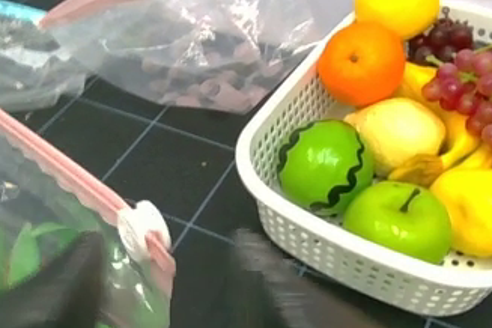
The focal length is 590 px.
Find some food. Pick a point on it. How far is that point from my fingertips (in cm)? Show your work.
Where the fingertips would meet: at (165, 251), depth ≈ 14.9 cm
Food: at (400, 217), depth ≈ 43.4 cm
Ahead = object depth − fingertip depth = 43.4 − 14.9 = 28.5 cm
Right of the fingertips ≈ 16.8 cm
Down from the fingertips ≈ 1.0 cm
Total distance = √(ahead² + right² + down²) = √(28.5² + 16.8² + 1.0²) = 33.1 cm
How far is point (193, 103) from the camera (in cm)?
62.1
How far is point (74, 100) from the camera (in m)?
0.673
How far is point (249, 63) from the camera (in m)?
0.607
